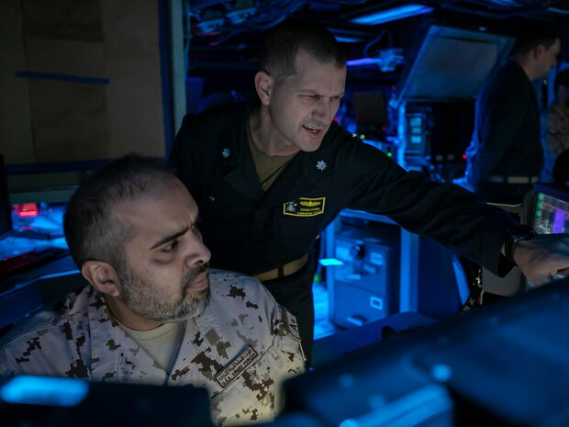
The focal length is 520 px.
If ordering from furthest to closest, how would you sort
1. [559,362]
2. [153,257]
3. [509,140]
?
1. [509,140]
2. [153,257]
3. [559,362]

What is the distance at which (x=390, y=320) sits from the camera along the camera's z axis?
2611mm

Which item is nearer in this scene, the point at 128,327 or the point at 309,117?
the point at 128,327

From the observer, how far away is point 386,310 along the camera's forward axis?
356cm

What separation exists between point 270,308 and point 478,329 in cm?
109

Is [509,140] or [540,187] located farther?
[509,140]

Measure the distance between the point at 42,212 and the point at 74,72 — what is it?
102cm

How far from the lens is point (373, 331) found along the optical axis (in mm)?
2498

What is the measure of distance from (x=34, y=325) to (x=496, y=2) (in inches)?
152

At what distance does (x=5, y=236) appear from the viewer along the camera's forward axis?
243 centimetres

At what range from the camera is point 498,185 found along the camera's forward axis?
10.7 feet

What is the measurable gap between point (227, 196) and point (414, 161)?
2780mm

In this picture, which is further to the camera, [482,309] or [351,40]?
[351,40]

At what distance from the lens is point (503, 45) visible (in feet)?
15.6

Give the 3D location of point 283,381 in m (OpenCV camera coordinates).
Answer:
(0.00, 0.10, 0.31)

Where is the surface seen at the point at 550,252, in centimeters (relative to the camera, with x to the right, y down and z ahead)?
(51, 7, 101)

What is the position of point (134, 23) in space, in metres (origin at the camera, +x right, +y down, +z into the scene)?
(-0.70, -0.89, 2.45)

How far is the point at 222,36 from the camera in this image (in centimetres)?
559

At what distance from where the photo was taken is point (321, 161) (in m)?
1.81

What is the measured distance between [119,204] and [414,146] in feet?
11.1

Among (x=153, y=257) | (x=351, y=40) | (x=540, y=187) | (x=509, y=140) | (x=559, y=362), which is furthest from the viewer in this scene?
(x=351, y=40)

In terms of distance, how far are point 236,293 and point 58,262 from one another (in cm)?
143

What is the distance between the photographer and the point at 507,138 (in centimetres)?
312
